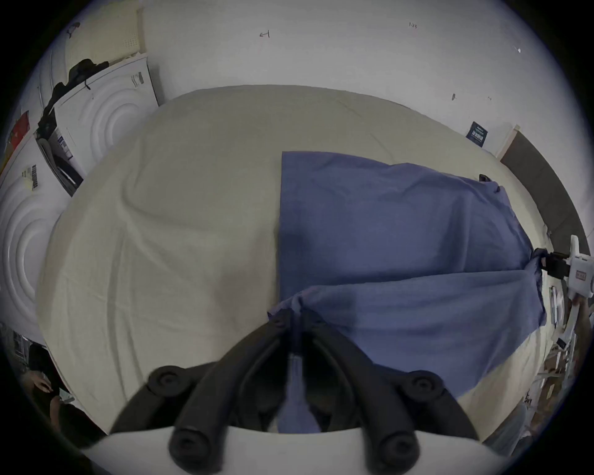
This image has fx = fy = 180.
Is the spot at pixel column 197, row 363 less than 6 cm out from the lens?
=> nope
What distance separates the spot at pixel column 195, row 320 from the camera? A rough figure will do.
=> Maybe 12 cm.
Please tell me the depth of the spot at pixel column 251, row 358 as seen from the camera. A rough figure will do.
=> It's 6 cm away.
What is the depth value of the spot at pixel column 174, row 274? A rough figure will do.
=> It's about 14 cm away.
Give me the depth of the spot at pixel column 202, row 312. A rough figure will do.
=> Its depth is about 12 cm.
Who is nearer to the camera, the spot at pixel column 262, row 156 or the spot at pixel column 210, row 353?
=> Closer: the spot at pixel column 210, row 353
